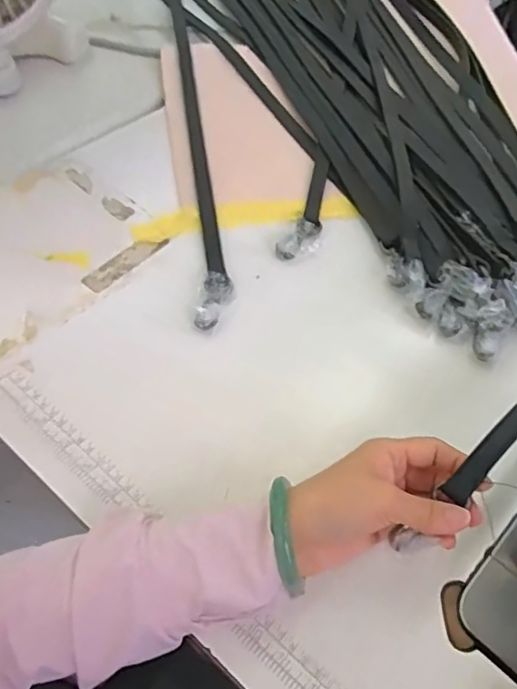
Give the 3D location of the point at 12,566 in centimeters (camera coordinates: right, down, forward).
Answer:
(-13.2, 12.2, 30.8)

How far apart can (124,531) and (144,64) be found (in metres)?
0.563

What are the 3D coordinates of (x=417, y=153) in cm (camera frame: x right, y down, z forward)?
(15.2, -17.5, 55.2)

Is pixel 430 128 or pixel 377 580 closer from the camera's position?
pixel 377 580

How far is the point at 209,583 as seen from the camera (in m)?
0.298

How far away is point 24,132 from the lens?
59.5cm

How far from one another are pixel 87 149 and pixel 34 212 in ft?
0.332

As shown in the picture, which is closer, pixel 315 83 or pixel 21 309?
pixel 21 309

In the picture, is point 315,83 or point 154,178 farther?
point 315,83

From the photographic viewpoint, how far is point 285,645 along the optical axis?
0.321 m

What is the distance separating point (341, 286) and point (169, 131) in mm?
249

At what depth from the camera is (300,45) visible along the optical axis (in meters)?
0.696

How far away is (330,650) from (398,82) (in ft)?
1.919

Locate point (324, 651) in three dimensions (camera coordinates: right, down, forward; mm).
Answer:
(40, 188, 323)

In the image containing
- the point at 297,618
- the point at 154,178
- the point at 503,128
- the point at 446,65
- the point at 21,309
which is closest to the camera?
the point at 297,618

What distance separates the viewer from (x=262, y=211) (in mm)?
544

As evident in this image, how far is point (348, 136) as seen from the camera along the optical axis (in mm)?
592

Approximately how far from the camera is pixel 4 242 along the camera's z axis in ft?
1.635

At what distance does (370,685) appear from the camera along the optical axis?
312 millimetres

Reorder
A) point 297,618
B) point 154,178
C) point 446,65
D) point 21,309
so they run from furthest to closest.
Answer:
1. point 446,65
2. point 154,178
3. point 21,309
4. point 297,618

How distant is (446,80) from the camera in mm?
684

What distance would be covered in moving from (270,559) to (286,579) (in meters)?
0.015

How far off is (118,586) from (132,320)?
0.224 meters
